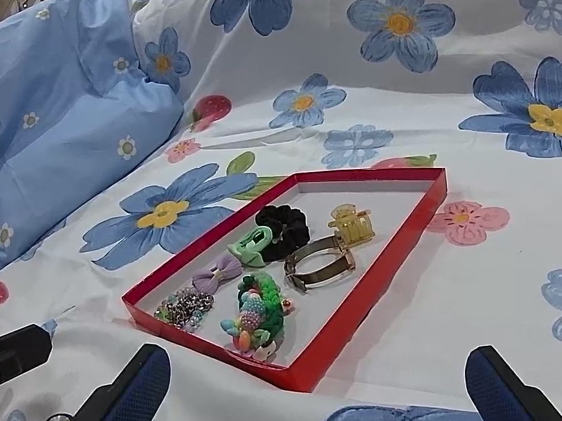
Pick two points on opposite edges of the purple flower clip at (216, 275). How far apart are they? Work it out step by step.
Real size ≈ 4.8 cm
Edge pixels: (197, 289), (238, 260)
Apparent size = √((238 - 197)² + (289 - 260)²) = 50 px
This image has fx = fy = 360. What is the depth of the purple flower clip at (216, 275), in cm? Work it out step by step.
Depth = focal length · real size / apparent size = 360 · 4.8 / 50 = 34.6 cm
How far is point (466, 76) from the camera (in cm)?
52.2
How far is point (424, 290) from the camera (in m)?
0.26
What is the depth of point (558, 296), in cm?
21.3
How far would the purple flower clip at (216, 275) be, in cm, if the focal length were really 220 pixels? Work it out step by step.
Depth = focal length · real size / apparent size = 220 · 4.8 / 50 = 21.1 cm
